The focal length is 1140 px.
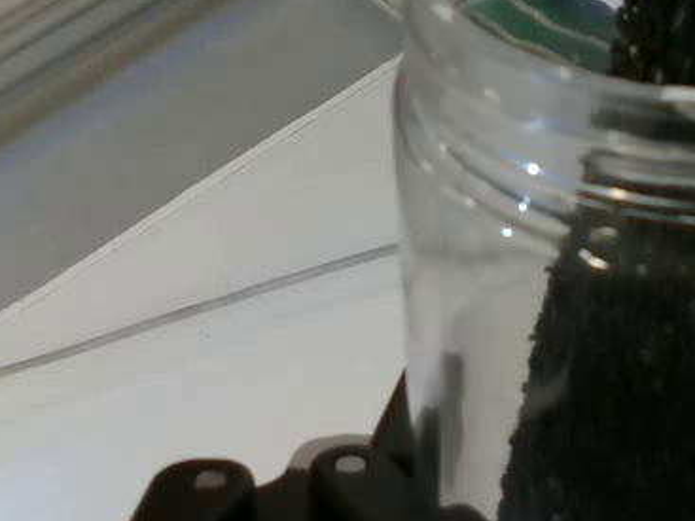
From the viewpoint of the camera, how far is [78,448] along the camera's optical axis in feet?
2.572

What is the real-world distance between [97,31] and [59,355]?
407 mm

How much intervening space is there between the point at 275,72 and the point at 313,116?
0.091m

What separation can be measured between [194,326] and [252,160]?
175mm

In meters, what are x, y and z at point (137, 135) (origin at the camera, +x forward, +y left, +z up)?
(1.030, 0.188, 0.113)

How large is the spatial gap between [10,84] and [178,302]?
0.398m

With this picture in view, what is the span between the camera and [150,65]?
1102 mm

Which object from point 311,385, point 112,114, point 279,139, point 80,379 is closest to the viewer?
point 311,385

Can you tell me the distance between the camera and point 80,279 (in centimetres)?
90.9

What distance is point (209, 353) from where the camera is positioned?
800 millimetres

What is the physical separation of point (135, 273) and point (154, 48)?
31.9 cm

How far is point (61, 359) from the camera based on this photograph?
2.792ft

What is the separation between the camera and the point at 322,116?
943 mm

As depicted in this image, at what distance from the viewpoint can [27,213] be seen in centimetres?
100.7

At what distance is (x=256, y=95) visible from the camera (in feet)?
3.288

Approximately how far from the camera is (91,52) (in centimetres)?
113.2

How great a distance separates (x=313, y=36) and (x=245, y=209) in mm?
221

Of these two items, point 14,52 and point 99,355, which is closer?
point 99,355

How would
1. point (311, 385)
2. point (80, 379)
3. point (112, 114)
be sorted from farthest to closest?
point (112, 114) > point (80, 379) > point (311, 385)

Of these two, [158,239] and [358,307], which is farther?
[158,239]

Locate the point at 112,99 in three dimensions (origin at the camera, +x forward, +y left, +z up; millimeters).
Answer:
(1085, 222, 153)

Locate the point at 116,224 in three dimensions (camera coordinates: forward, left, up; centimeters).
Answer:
(94.9, 19.0, 3.0)
